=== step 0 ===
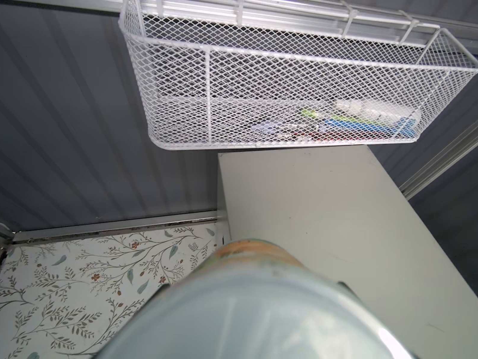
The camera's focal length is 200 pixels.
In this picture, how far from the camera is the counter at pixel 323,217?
Approximately 19.9 centimetres
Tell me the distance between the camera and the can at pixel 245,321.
Approximately 7.4 centimetres
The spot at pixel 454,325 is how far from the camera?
Approximately 15.2 centimetres
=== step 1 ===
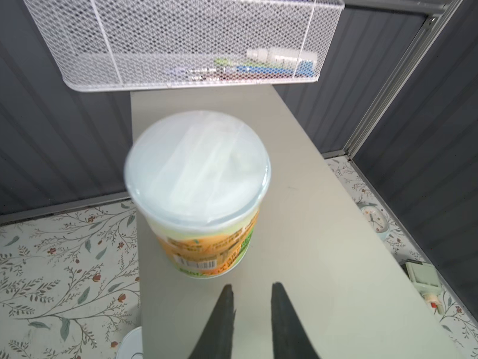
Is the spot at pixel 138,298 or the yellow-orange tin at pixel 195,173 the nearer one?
The yellow-orange tin at pixel 195,173
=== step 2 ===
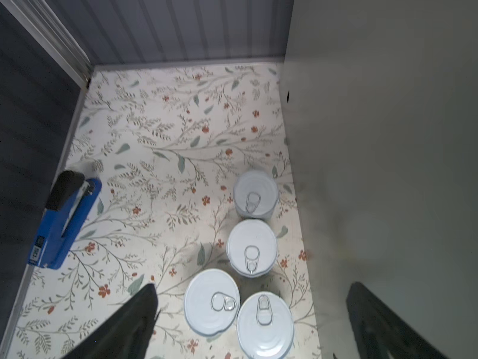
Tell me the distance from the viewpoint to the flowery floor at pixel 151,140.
Approximately 44.2 centimetres
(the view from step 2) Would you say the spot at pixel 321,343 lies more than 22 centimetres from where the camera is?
Yep
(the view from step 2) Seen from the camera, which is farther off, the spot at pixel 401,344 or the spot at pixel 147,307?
The spot at pixel 147,307
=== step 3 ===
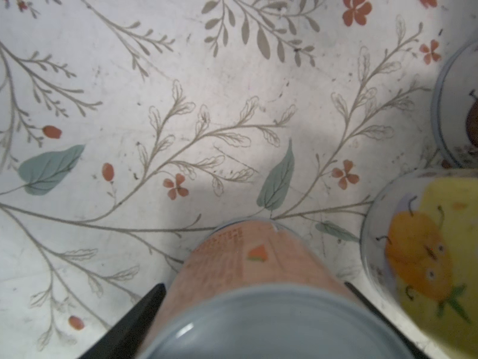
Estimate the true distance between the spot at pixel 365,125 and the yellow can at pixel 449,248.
Approximately 6.3 centimetres
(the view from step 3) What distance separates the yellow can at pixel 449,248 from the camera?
Approximately 6.0 centimetres
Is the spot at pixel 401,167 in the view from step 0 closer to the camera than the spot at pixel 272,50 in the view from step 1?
Nope
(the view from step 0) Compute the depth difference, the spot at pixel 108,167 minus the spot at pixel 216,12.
Approximately 19.0 centimetres
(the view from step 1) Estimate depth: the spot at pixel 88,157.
Approximately 50.4 centimetres
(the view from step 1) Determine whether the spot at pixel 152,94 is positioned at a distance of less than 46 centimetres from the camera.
Yep
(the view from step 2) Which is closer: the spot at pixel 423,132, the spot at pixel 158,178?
The spot at pixel 423,132
